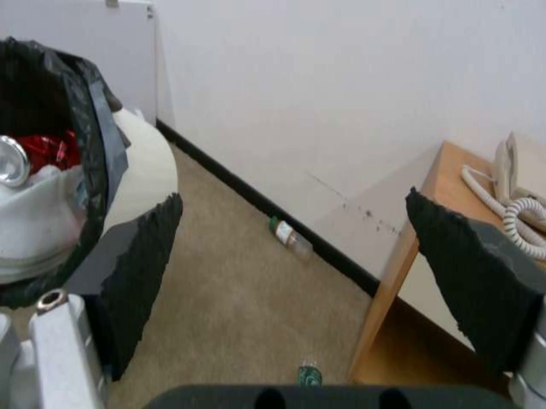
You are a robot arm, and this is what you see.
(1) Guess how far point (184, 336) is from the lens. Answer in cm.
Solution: 69.4 cm
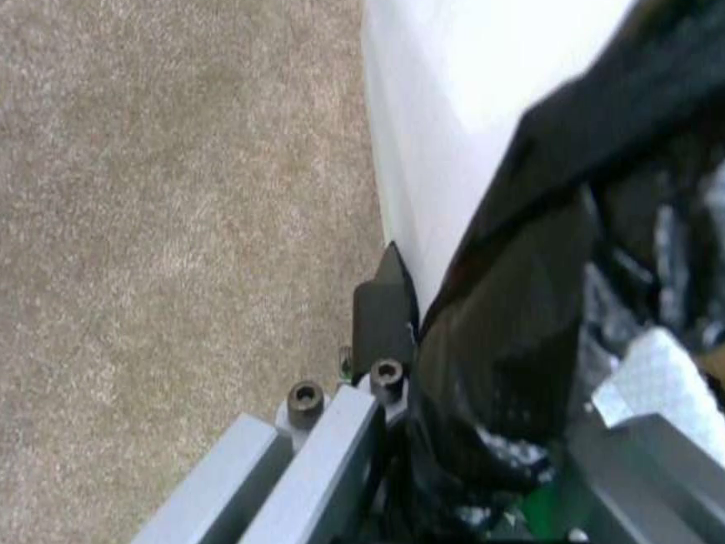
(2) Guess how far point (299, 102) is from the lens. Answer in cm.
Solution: 37.5 cm
